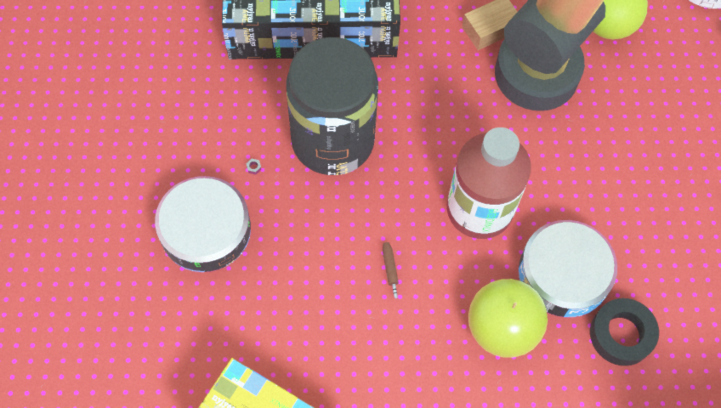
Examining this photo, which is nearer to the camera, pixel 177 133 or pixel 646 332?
pixel 646 332

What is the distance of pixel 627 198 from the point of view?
3.183 ft

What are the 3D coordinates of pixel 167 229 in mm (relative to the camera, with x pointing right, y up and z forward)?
(-175, -23, 911)

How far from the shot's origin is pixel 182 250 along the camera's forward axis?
0.903 metres

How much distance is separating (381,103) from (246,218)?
19.0 centimetres

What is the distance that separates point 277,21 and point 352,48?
0.381 ft

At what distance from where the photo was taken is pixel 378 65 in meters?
1.023

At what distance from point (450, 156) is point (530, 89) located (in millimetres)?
101

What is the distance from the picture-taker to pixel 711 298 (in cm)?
93.2

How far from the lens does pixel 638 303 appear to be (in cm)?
90.8

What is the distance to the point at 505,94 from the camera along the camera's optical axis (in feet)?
3.297

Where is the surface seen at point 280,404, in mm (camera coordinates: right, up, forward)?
(-65, -161, 812)

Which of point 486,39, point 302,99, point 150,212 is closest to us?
point 302,99

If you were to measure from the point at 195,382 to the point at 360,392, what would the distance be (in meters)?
0.146

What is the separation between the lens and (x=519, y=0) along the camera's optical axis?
1.057m

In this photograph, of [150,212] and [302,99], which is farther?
[150,212]

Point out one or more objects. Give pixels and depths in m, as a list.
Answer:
- block (488, 22): 1.018 m
- can (569, 267): 0.904 m

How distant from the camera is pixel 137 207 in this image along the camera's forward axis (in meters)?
0.956
